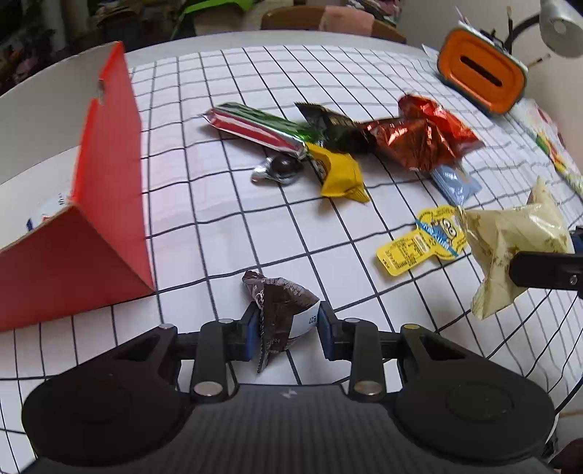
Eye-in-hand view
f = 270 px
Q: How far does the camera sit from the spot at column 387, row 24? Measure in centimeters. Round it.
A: around 58 cm
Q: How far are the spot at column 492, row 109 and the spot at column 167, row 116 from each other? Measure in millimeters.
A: around 570 mm
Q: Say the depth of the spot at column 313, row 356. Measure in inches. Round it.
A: around 7 in
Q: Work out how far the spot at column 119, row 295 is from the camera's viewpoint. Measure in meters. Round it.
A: around 0.15 m
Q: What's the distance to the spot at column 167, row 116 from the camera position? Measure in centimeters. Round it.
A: around 26 cm
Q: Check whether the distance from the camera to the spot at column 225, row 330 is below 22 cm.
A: yes
